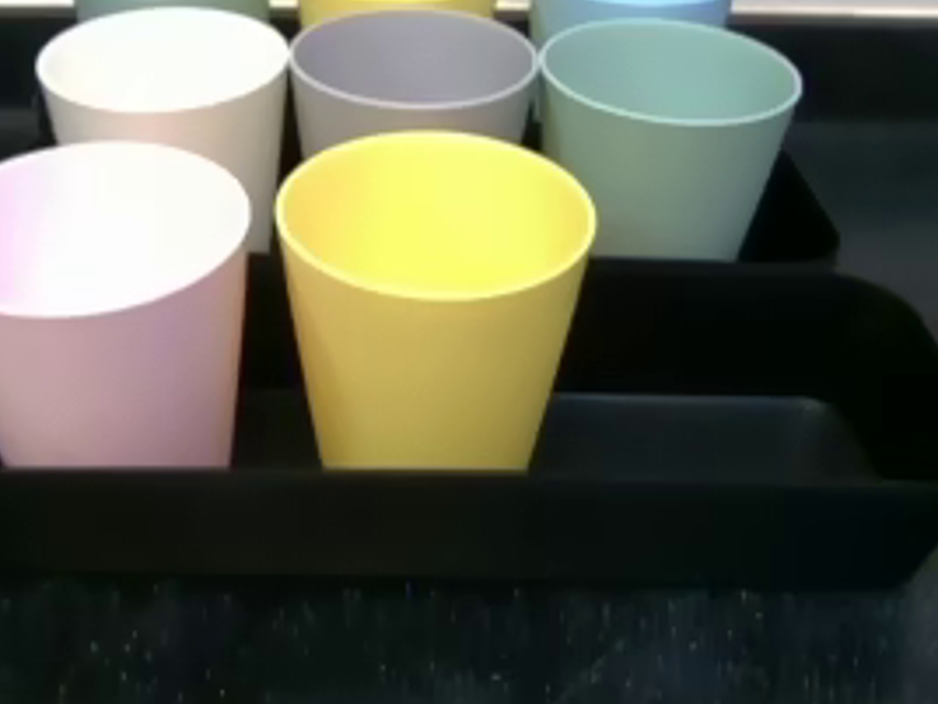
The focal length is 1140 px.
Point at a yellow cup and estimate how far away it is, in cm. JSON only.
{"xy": [435, 222], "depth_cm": 30.4}
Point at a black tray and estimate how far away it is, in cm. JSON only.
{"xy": [722, 352], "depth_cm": 32.7}
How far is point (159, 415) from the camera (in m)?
0.262
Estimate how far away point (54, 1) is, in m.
0.492
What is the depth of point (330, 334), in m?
0.255
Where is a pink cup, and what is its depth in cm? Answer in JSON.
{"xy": [78, 246], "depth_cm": 29.4}
